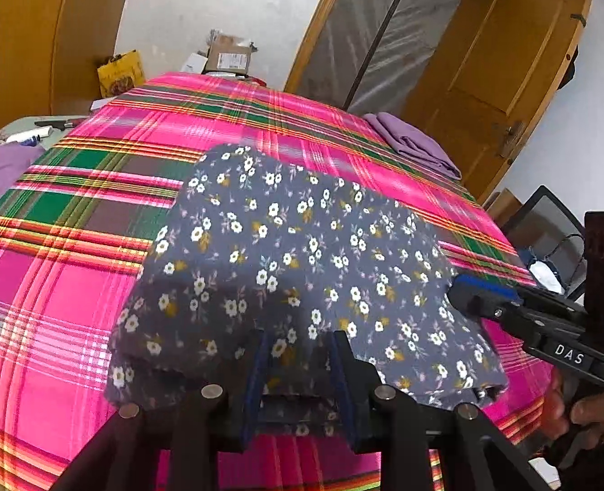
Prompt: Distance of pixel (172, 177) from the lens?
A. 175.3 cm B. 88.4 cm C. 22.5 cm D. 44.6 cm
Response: C.

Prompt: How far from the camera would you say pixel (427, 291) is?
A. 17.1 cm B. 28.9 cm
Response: A.

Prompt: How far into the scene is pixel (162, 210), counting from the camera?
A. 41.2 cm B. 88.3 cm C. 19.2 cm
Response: C.

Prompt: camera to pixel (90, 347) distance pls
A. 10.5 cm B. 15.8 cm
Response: A.

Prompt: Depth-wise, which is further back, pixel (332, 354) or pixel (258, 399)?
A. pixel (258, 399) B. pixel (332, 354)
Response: B.

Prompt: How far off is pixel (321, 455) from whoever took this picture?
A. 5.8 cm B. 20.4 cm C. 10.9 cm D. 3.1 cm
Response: C.

